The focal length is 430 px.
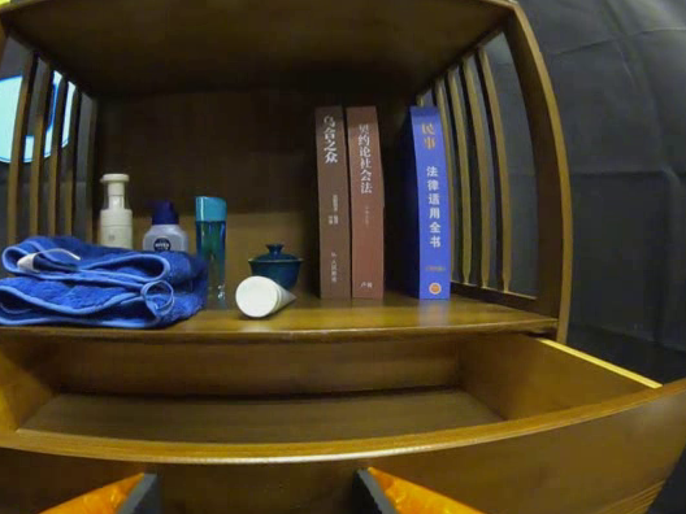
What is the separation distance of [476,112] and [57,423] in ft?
2.14

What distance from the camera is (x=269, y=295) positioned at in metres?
0.37

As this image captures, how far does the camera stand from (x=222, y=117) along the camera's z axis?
2.197 ft

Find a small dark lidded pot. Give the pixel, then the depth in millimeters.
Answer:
[274, 264], 545 millimeters

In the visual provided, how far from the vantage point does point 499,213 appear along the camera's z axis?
0.48m

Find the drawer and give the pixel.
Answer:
(261,460)

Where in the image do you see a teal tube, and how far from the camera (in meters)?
[211, 240], 0.540 meters

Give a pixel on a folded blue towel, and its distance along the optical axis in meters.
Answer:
(95, 282), 0.314 meters

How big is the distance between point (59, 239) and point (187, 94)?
0.41 meters

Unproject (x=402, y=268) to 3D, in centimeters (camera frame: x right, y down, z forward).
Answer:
(8.5, 1.6, 60.6)

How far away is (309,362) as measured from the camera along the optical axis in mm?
449

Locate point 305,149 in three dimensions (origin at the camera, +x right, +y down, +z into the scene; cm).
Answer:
(-5.6, -20.7, 69.3)

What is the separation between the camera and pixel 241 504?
13.2cm

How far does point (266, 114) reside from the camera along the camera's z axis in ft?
2.24

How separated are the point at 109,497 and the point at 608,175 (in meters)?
1.06

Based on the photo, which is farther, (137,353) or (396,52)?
(396,52)

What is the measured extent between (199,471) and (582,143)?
3.570 ft

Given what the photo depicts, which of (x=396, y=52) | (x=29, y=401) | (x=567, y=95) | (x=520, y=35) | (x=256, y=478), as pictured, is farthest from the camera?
(x=567, y=95)

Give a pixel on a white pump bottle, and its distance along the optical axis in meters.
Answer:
(116, 210), 0.511 meters

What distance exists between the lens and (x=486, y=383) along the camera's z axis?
0.43 meters

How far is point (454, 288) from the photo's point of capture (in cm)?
59.0

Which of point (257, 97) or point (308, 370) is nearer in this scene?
point (308, 370)
